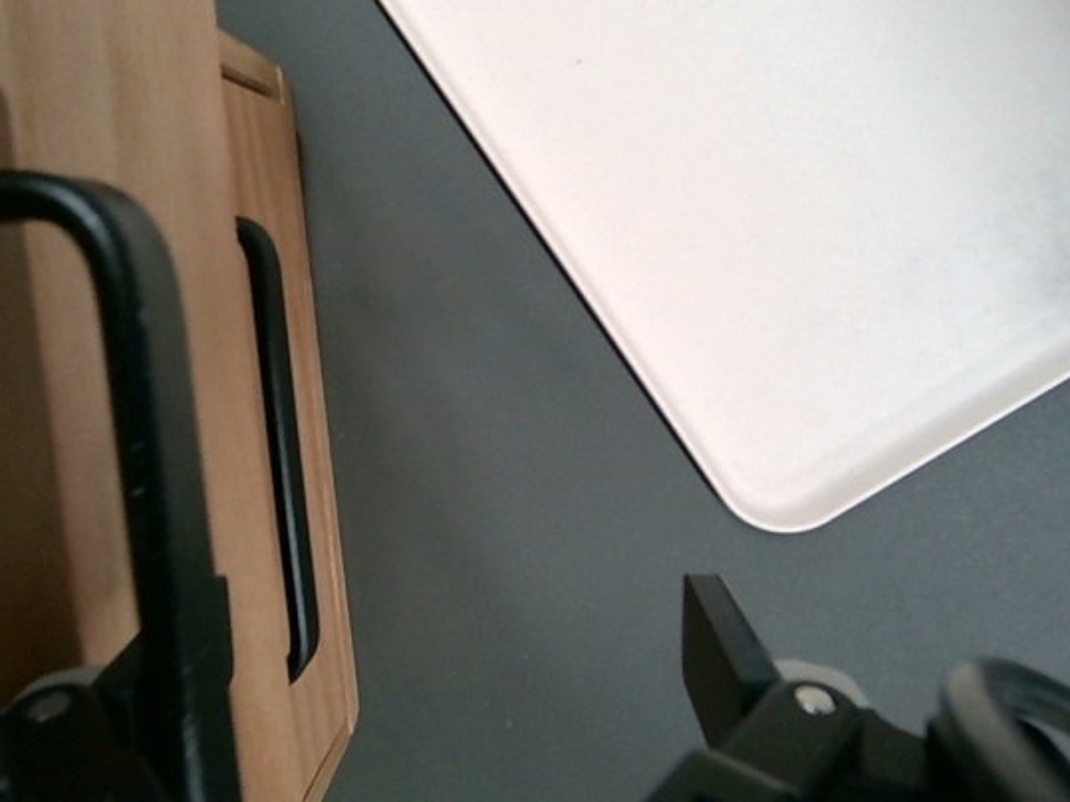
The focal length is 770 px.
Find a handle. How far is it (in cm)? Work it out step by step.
Pixel: (257, 245)
Edge pixels: (256, 223), (307, 665)
Size in pixels = sqrt((307 - 256)^2 + (665 - 223)^2) = 445 px
Real size ≈ 15.3 cm
Distance from the camera = focal length * real size / size in pixels = 770 * 15.3 / 445 = 26.5 cm
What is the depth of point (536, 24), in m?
0.359
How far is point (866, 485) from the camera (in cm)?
36.4
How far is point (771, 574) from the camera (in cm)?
37.8
